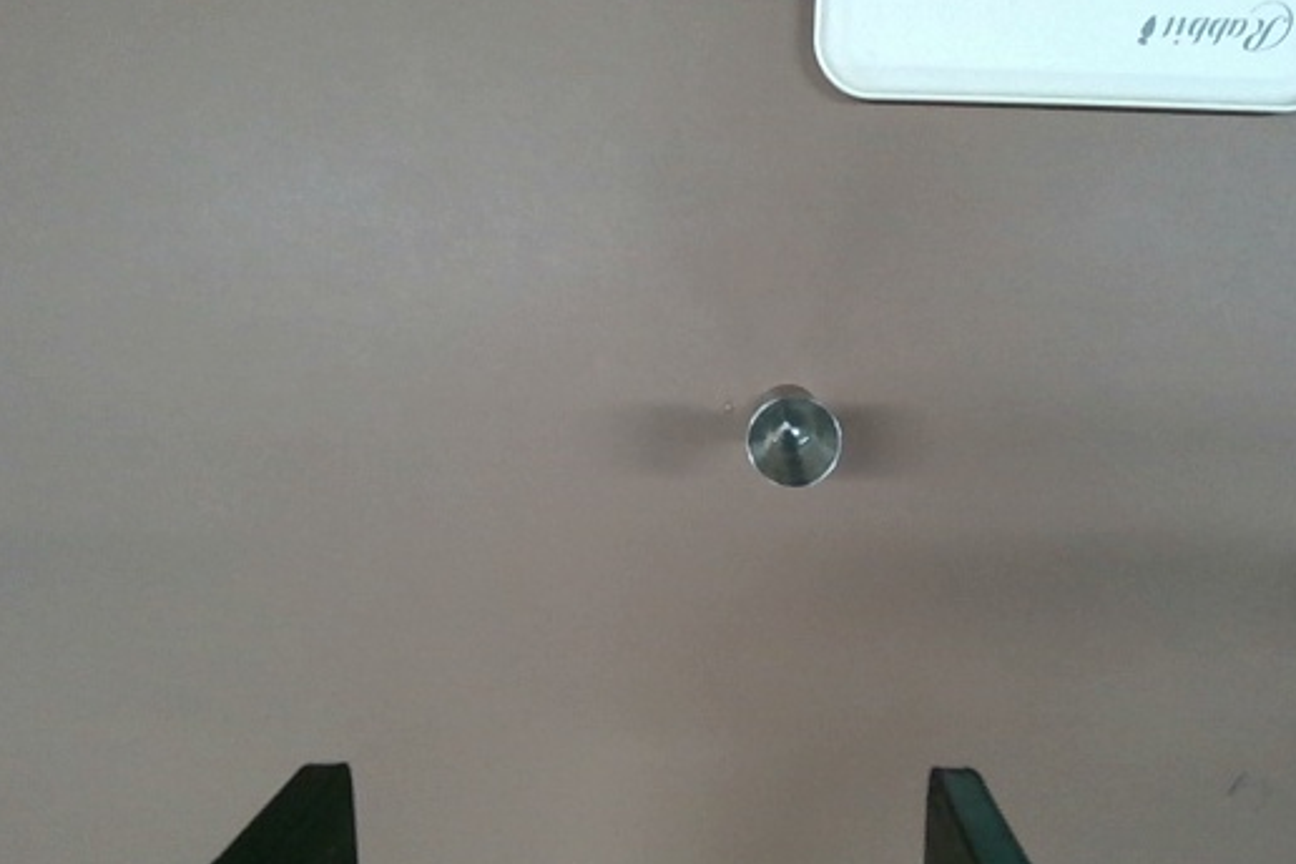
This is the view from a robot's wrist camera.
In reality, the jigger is 5 cm wide.
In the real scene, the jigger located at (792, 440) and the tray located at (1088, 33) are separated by 30 cm, point to point.
